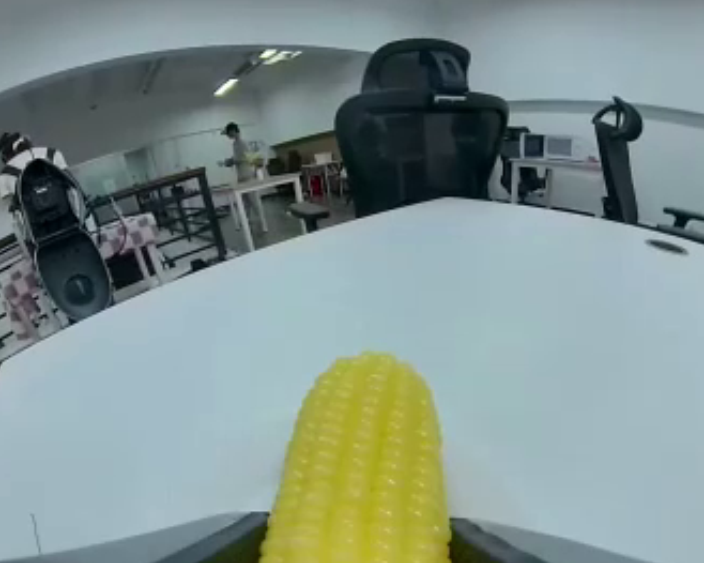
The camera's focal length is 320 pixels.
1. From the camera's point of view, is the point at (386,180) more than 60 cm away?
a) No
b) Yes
b) Yes
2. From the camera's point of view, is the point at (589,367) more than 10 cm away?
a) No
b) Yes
b) Yes
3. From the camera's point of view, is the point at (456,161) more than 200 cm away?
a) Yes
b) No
b) No
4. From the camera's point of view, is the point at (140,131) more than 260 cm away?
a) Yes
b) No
a) Yes
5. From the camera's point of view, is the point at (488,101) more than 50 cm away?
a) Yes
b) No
a) Yes
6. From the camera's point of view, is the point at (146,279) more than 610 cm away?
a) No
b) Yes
a) No
